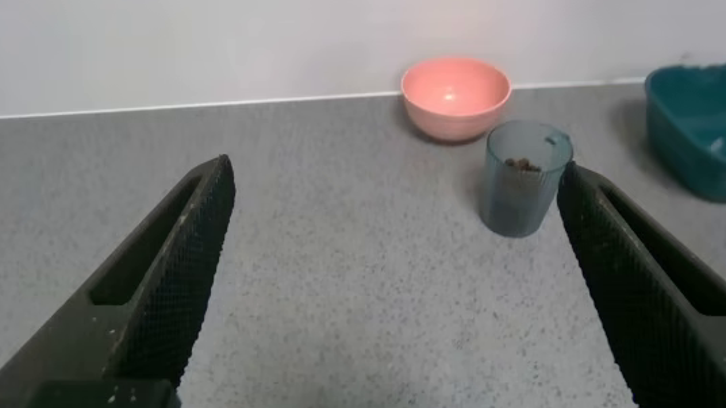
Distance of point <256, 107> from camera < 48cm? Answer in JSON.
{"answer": false}
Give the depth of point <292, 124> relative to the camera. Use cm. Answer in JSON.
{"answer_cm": 66.0}
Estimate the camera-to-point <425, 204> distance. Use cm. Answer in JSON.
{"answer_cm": 53.7}
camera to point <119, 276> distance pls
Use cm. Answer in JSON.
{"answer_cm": 8.0}
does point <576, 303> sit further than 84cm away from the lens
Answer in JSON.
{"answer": false}
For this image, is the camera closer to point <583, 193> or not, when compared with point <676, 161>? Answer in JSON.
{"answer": true}
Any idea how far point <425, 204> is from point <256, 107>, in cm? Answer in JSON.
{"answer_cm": 33.5}
